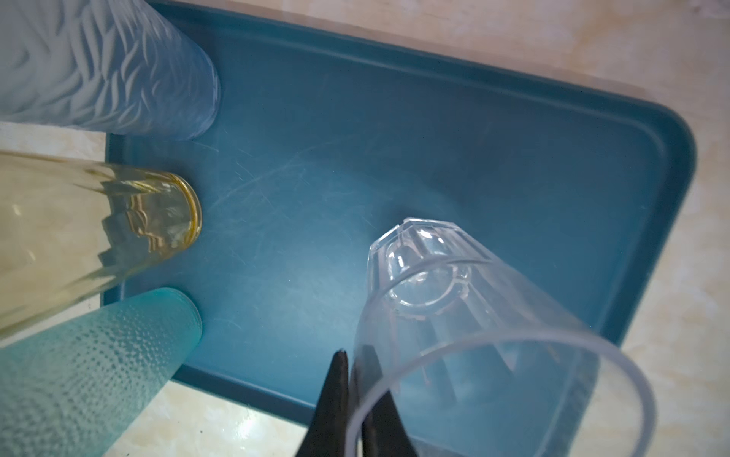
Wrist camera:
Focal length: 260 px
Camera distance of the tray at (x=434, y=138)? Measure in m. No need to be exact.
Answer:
0.17 meters
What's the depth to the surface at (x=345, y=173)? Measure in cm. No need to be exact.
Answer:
18 centimeters
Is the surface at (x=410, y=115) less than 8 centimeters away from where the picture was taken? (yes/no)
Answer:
No
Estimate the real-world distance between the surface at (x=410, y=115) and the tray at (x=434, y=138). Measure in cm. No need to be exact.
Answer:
2 centimeters
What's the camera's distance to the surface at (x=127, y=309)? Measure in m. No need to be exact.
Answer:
0.18 meters
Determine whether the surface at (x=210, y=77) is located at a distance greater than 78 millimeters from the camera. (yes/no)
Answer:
Yes
